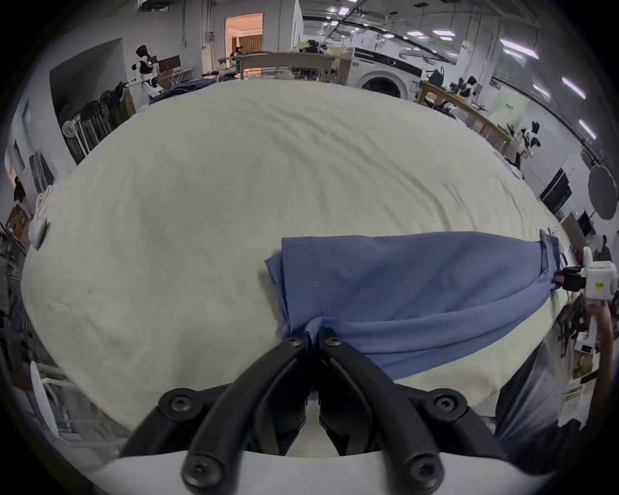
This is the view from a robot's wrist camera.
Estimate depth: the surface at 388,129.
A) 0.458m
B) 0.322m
B)
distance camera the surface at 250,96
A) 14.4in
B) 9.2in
A)
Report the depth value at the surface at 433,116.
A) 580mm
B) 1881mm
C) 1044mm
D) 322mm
A)
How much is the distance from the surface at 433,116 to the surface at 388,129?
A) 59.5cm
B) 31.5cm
A)
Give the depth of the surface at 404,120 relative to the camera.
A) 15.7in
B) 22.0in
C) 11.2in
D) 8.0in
A)
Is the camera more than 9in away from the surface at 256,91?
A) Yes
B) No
A)
